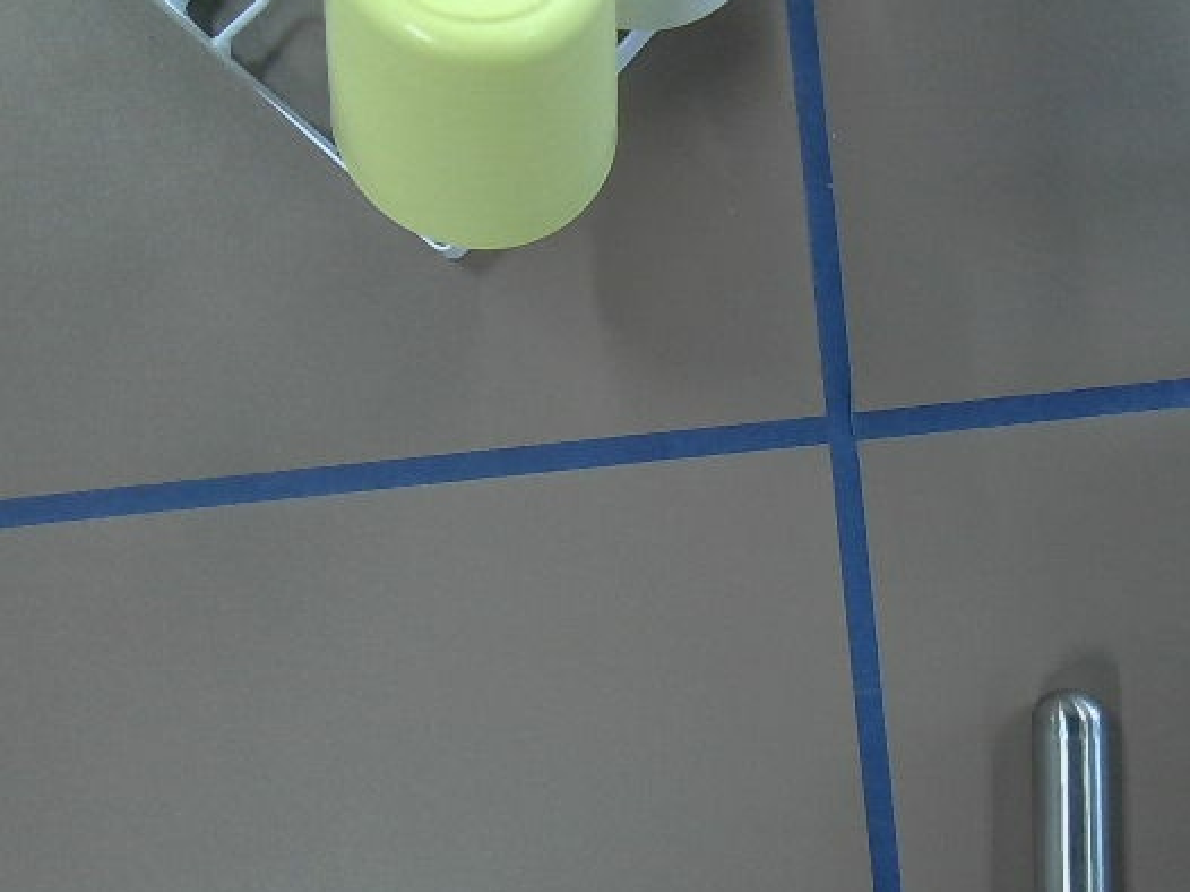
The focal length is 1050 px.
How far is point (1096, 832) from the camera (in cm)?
35.5
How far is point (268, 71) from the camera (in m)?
0.362
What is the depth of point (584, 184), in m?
0.271
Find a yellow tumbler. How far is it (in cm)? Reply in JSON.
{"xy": [469, 71], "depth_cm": 21.5}
